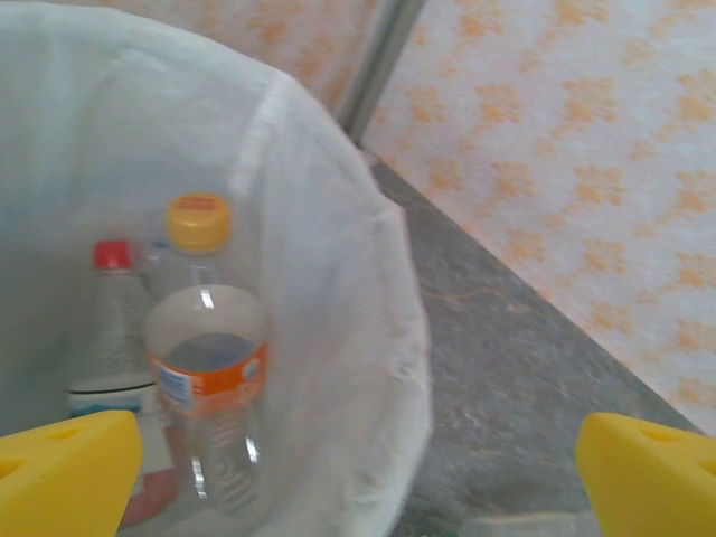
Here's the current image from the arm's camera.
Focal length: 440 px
Query: Relative to the gripper's current aim, how far over and up or down is the orange cap at (197, 215)? Give it in inches. Reply in plain English.
Result: 2.9 in to the left and 0.2 in up to line up with the orange cap at (197, 215).
Query: Distance from the jaw tips to the red cap at (110, 252) along the approach axis? Give it in inches. Tell me briefly.
Result: Approximately 8.4 in.
Query: Would you say the red cap at (110, 252) is left or right of the gripper? Tell me briefly.
Result: I'd say left.
Query: Is the orange cap at (197, 215) still farther away than 9 in along the line the tool tip is pointing? True or false?
Result: false
